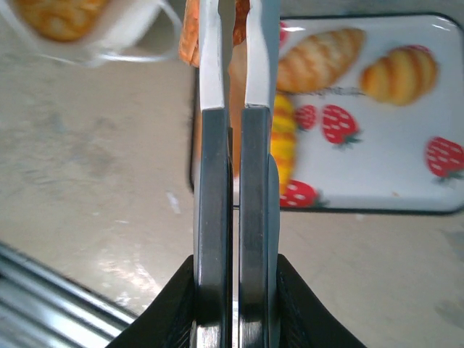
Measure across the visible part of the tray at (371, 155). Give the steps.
True size ≈ 26.3 cm
Opposite edges: (371, 16), (371, 210)
Size in pixels = 210 − 16 = 194 px
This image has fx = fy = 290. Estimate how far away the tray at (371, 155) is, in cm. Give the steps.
Depth = focal length × true size ÷ size in pixels = 290 × 26.3 ÷ 194 = 39.3 cm
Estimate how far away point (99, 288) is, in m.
0.38
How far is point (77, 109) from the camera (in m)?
0.42
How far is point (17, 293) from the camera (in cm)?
38.5
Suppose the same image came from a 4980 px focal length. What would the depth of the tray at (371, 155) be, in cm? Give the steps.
Depth = focal length × true size ÷ size in pixels = 4980 × 26.3 ÷ 194 = 675.1 cm
